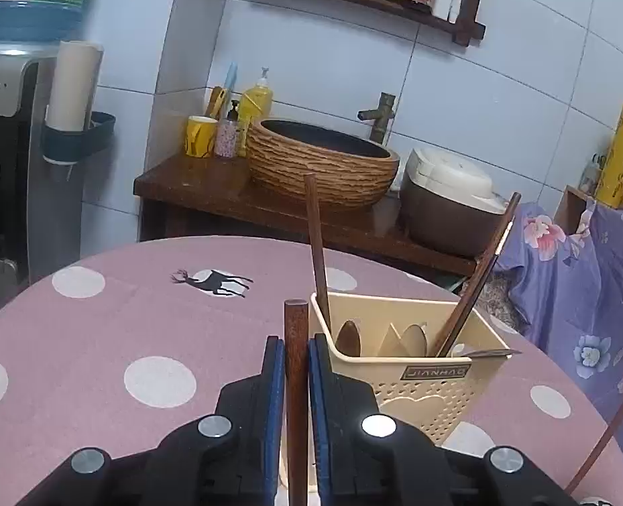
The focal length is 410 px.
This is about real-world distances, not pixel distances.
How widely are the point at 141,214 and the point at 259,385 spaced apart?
949 millimetres

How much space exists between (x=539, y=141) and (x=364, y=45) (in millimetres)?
675

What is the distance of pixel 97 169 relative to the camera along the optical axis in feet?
2.930

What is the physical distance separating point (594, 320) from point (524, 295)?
1.111 ft

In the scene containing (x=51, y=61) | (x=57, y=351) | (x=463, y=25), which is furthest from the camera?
(x=463, y=25)

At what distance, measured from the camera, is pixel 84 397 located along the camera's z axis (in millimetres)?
313

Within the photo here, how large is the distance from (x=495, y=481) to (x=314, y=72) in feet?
4.107

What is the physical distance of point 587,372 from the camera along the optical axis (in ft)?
2.885

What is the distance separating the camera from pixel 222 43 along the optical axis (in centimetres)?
112.8

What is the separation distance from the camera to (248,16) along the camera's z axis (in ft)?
3.586

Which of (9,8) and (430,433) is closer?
(430,433)

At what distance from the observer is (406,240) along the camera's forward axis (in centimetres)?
88.6

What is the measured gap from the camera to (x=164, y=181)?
86.5 cm

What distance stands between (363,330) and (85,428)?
24.6cm

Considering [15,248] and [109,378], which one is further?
[15,248]

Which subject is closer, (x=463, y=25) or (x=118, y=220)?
(x=118, y=220)

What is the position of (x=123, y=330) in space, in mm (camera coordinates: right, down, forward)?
(-204, 86, 410)

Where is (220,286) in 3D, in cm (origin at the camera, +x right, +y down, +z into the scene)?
(-12.2, 4.6, 54.5)

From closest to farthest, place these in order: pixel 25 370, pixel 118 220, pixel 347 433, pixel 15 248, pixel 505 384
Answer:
pixel 347 433, pixel 25 370, pixel 505 384, pixel 15 248, pixel 118 220

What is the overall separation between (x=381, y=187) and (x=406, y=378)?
0.745m

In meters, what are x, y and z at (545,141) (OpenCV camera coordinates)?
(0.811, -0.379, 1.217)

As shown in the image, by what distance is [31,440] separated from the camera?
25.1cm

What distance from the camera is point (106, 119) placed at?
2.599 feet
